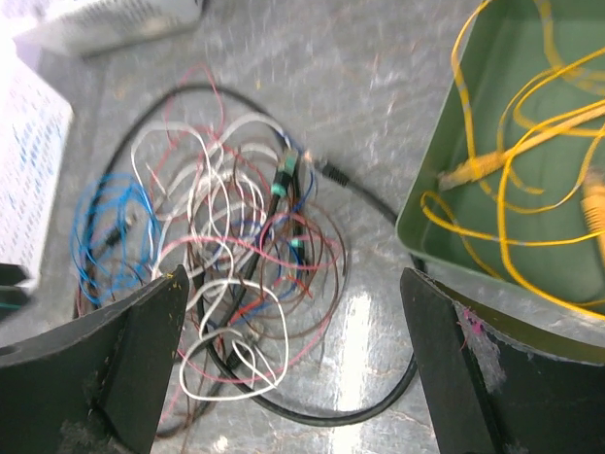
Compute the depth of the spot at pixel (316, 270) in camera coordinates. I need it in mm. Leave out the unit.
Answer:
309
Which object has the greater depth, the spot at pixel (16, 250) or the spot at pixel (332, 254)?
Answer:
spot at pixel (16, 250)
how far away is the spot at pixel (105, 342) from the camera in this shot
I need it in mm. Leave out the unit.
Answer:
85
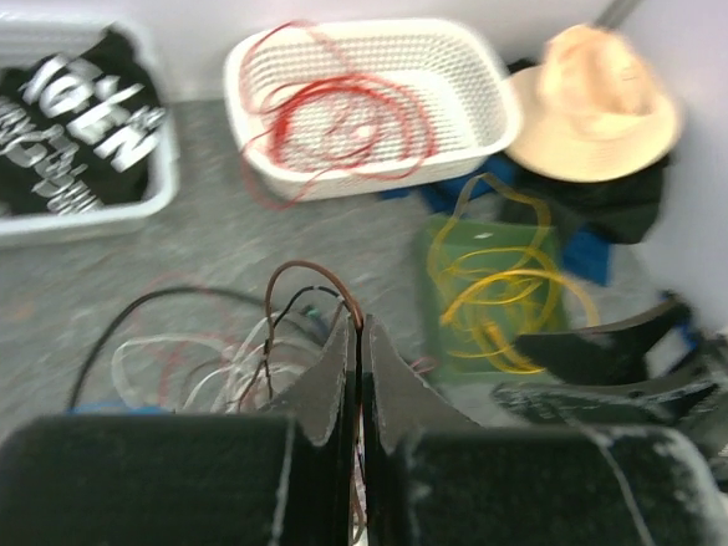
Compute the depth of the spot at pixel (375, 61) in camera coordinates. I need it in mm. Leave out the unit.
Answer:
705
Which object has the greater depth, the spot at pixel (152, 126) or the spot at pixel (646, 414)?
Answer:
spot at pixel (152, 126)
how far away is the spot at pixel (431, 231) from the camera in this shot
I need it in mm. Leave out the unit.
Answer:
606
